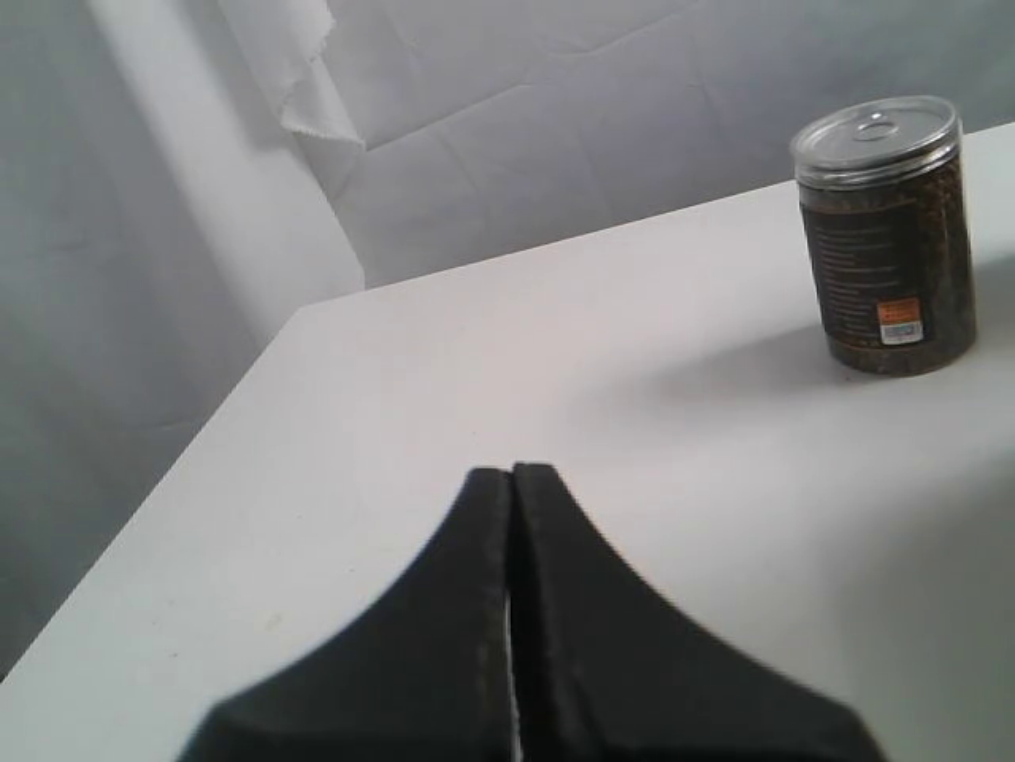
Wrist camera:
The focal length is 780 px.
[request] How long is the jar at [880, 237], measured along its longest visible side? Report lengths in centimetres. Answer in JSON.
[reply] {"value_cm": 13.4}
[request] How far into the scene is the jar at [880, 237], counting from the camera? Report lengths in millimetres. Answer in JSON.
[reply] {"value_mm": 351}
